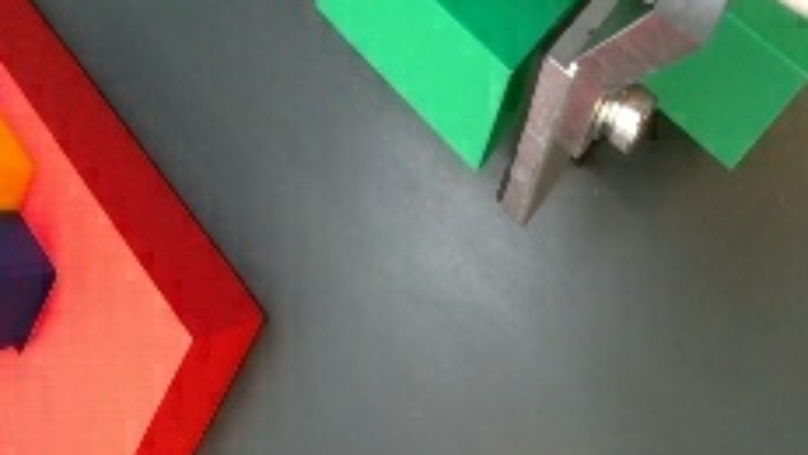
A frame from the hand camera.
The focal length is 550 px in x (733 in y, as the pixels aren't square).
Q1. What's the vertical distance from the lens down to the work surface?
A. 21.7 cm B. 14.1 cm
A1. A. 21.7 cm

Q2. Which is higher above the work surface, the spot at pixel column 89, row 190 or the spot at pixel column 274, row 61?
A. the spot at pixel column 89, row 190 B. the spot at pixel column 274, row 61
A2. A. the spot at pixel column 89, row 190

